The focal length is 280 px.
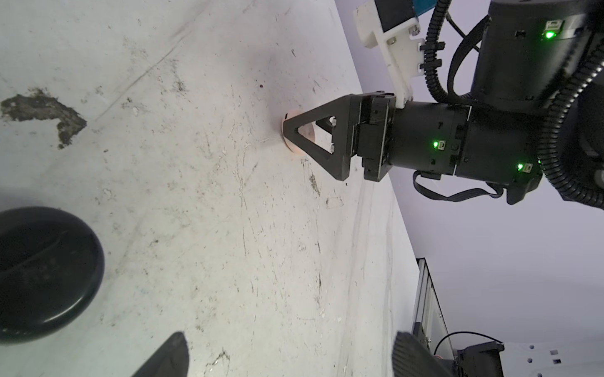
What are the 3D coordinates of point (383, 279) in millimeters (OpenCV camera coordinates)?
(134, 142, 471)

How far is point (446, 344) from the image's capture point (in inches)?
27.81

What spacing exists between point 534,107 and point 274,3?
31.5 centimetres

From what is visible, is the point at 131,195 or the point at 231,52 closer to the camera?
the point at 131,195

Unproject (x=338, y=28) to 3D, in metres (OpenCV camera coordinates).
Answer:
(0.074, -0.310, 0.584)

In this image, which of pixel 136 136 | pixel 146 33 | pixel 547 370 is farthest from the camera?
pixel 547 370

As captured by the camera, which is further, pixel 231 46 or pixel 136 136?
pixel 231 46

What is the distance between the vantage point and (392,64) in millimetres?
233

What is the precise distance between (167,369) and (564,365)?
0.50 m

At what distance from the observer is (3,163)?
0.12 meters

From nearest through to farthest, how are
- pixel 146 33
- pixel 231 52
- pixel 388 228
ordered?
pixel 146 33 < pixel 231 52 < pixel 388 228

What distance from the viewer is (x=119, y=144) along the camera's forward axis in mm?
162

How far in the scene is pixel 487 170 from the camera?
21.8cm

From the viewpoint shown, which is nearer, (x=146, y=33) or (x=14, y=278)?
(x=14, y=278)

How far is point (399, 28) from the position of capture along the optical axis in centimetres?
22.3

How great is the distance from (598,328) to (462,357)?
1.375ft

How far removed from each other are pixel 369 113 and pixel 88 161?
19.6cm

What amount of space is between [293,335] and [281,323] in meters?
0.02

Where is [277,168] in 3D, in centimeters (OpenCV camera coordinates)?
(-2.6, -1.9, 29.1)

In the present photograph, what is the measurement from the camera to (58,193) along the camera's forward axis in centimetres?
13.3

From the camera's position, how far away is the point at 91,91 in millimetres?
156

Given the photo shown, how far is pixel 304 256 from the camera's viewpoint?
29.5 cm

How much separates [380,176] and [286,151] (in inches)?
4.36
